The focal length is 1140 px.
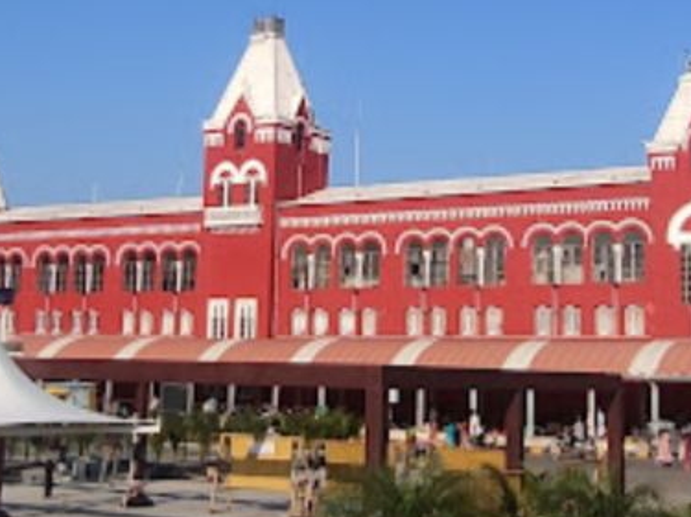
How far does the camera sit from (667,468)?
1423 inches

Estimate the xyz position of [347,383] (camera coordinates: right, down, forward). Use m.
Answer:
(0.02, 1.67, 15.28)

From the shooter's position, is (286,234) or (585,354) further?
(286,234)

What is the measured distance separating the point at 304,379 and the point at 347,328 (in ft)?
122

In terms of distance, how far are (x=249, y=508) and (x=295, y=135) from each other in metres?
34.4

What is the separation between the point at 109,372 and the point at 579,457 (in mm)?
22405

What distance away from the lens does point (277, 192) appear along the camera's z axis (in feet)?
183

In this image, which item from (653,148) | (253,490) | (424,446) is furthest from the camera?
(653,148)

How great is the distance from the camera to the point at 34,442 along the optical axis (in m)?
34.8

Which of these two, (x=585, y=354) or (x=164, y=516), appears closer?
(x=164, y=516)

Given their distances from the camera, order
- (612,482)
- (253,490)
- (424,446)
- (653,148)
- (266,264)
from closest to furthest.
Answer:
(612,482)
(253,490)
(424,446)
(653,148)
(266,264)

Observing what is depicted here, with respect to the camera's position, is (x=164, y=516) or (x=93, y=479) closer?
(x=164, y=516)

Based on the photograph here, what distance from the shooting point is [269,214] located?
55533 mm

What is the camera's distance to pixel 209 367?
17326 mm

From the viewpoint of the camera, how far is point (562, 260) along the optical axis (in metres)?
48.0

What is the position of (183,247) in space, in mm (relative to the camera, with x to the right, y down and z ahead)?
(-8318, -569, 58475)

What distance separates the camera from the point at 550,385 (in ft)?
61.6

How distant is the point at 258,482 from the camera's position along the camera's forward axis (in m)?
29.8

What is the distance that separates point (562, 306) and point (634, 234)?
4.20 metres

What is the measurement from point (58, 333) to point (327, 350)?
18.9m

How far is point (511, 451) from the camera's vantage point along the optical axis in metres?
19.6

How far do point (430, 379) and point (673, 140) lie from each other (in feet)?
106

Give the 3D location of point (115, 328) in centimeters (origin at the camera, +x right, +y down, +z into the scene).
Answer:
(-1209, 367, 5989)
